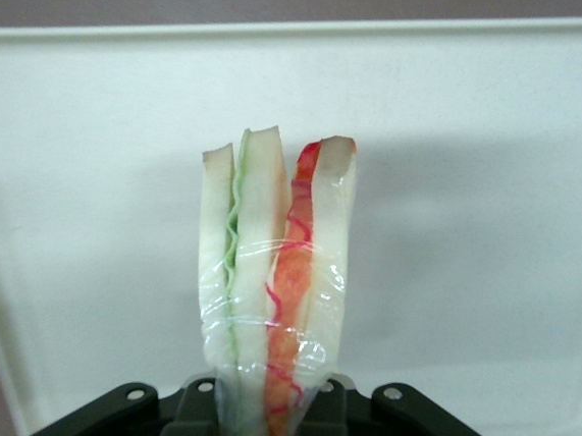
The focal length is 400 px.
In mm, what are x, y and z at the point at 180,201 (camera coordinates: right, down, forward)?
(-60, -9, 219)

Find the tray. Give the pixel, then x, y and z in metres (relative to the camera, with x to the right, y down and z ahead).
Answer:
(486, 182), at (0.108, -0.019, 0.214)

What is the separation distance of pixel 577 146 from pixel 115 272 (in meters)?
0.267

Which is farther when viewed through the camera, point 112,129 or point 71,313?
point 71,313

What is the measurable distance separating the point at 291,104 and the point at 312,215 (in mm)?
101

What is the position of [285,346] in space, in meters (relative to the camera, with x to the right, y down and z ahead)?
(-0.001, 0.036, 0.110)

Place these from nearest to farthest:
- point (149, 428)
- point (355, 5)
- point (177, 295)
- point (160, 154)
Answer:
point (149, 428) < point (355, 5) < point (160, 154) < point (177, 295)

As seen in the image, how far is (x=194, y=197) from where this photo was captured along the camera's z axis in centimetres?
21.8

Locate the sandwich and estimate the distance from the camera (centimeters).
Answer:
(273,285), 11.6 centimeters

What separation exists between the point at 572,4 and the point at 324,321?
19.9cm

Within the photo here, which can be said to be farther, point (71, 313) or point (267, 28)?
point (71, 313)

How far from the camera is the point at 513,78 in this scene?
0.198 meters

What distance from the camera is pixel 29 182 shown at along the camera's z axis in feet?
0.712

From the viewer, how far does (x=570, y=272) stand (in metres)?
0.229

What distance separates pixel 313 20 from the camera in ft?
0.632

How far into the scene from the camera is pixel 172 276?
0.763 feet

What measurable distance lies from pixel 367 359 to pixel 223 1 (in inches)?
8.54

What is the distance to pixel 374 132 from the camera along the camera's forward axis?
8.17 inches

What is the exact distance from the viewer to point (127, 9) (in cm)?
19.3
